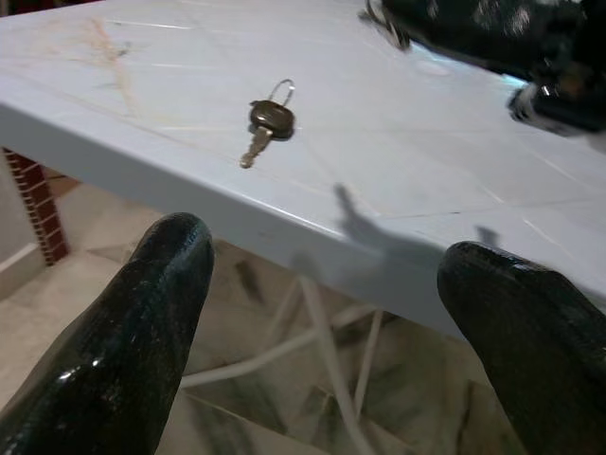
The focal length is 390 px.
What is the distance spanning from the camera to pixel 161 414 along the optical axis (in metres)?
0.07

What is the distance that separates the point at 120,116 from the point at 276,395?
0.74 meters

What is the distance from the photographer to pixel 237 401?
0.83 metres

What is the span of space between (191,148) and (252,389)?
723 mm

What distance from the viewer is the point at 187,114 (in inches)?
11.11

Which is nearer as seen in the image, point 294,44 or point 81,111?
point 81,111

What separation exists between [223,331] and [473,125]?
2.385 feet

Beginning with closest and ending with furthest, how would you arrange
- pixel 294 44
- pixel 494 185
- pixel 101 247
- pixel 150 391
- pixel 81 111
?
pixel 150 391, pixel 81 111, pixel 494 185, pixel 294 44, pixel 101 247

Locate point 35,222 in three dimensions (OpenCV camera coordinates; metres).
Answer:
(-0.611, -0.008, 0.875)

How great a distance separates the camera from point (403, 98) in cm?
39.8

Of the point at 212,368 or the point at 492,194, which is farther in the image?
the point at 212,368

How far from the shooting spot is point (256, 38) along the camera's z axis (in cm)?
44.4

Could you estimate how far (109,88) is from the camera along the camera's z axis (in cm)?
28.9

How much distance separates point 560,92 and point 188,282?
5.32 inches

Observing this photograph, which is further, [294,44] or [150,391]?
[294,44]

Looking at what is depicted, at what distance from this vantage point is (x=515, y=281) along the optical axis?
0.07 metres

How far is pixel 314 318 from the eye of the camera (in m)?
0.56

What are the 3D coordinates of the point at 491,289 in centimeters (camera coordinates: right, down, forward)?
(4.0, 1.3, 8.1)

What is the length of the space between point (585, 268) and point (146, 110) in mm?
313

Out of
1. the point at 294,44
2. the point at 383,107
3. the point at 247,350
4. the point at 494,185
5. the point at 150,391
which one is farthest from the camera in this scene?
the point at 247,350

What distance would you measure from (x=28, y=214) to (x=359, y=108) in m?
0.84

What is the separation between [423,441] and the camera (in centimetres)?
82.4

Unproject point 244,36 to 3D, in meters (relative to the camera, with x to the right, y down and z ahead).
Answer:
(-0.067, -0.217, 0.439)
